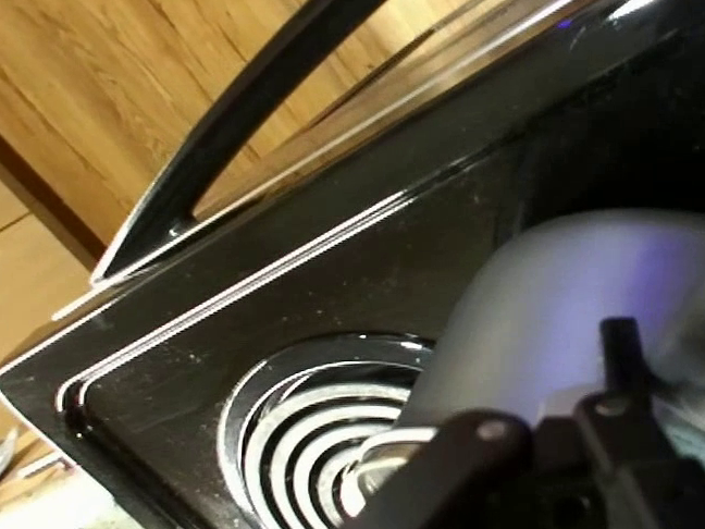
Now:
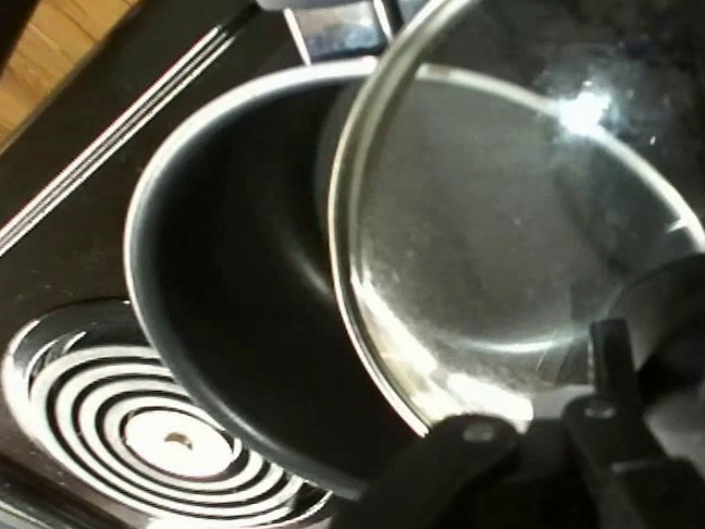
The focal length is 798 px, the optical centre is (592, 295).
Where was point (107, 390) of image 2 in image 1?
[341, 434]
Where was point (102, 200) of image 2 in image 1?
[418, 227]
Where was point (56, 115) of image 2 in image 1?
[417, 130]
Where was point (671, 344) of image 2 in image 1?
moved
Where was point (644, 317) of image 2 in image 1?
moved
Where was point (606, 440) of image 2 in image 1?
on the gripper
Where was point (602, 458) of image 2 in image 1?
on the gripper
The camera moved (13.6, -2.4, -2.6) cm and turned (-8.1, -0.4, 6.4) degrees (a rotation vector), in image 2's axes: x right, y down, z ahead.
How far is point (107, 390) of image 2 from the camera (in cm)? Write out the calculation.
In image 1: (341, 434)
Lens distortion: small
With the camera's turn undone = (341, 434) rotated by (8.1, 0.4, -6.4) degrees = (362, 346)
Parallax in x = 362 − 107 = 255 px
Pixels from centre = 362 − 592 = -230 px
Depth = (focal length × move right − pixels from centre × move ahead) / parallax = (798 × 13.6 − (-230) × (-2.6)) / 255 = (10852.8 − 598) / 255 = 10254.8 / 255 = 40.2 cm
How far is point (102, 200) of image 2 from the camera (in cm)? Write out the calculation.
In image 1: (418, 227)
Lens distortion: small
With the camera's turn undone = (418, 227) rotated by (8.1, 0.4, -6.4) degrees = (407, 132)
Parallax in x = 407 − 102 = 305 px
Pixels from centre = 407 − 592 = -185 px
Depth = (focal length × move right − pixels from centre × move ahead) / parallax = (798 × 13.6 − (-185) × (-2.6)) / 305 = (10852.8 − 481) / 305 = 10371.8 / 305 = 34.0 cm
